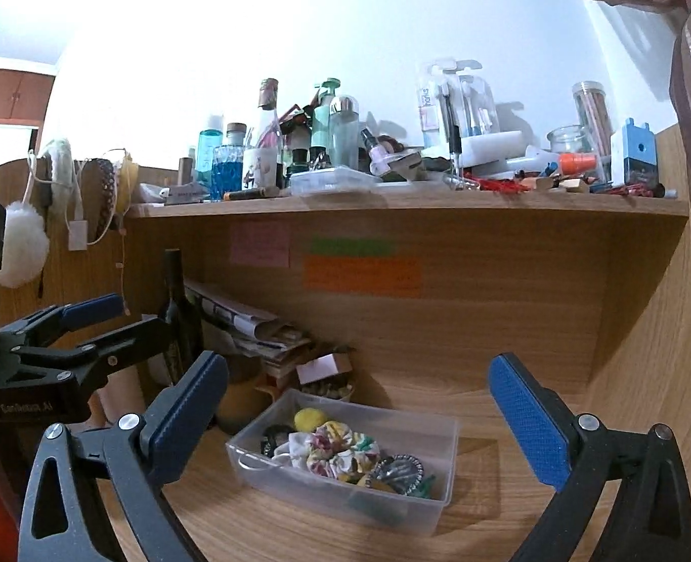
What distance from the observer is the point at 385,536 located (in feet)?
0.845

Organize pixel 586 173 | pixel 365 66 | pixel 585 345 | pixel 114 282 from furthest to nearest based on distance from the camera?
pixel 365 66, pixel 114 282, pixel 585 345, pixel 586 173

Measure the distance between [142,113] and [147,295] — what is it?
63.2cm

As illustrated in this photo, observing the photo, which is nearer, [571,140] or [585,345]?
[571,140]

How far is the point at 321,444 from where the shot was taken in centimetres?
31.4

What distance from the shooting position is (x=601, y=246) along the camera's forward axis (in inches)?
14.25

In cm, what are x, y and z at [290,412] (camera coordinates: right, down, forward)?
(-8.5, 20.0, 44.3)

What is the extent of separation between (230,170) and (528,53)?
52.3cm

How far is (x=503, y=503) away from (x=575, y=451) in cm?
35.0

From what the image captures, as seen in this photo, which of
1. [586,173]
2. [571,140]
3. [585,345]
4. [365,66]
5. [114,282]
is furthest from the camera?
[365,66]

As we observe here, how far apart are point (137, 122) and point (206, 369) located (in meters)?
1.010

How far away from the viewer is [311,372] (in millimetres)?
498

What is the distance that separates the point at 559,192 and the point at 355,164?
257 mm

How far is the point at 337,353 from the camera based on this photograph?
516mm

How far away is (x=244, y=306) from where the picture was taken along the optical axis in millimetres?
505

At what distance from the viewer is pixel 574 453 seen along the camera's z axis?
0.179ft

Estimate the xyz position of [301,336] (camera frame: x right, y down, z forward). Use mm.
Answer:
(-79, 99, 551)

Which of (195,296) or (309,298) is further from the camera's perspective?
(309,298)

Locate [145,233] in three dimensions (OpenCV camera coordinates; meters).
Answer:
(-0.371, -0.083, 0.488)

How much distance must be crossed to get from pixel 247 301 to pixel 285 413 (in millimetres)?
268

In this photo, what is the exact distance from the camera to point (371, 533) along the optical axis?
0.264m

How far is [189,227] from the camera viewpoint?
0.600 meters

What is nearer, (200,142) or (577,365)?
(577,365)
